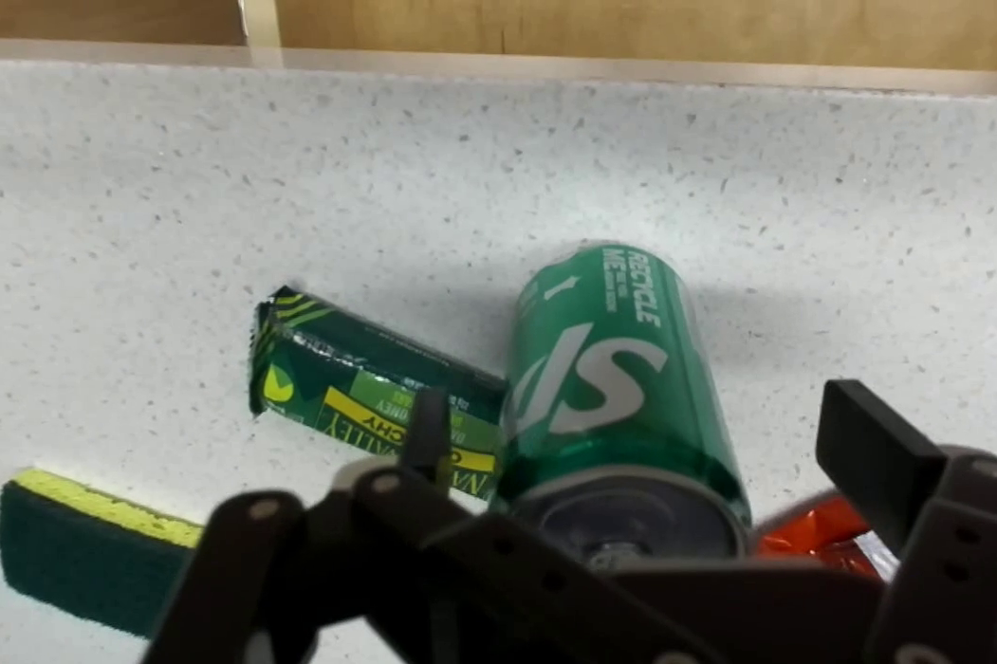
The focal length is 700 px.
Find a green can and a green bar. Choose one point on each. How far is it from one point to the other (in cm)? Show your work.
Green can: pixel (618, 379), depth ≈ 16.2 cm
Green bar: pixel (366, 389), depth ≈ 23.6 cm
Gap across the image ≈ 7.3 cm
Depth gap = 23.6 − 16.2 = 7.4 cm
Straight-line distance = √(gap across the image² + depth gap²) = √(7.3² + 7.4²) = 10.4 cm
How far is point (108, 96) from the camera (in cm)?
21.3
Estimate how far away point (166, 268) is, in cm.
24.3
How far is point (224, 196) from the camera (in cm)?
22.6
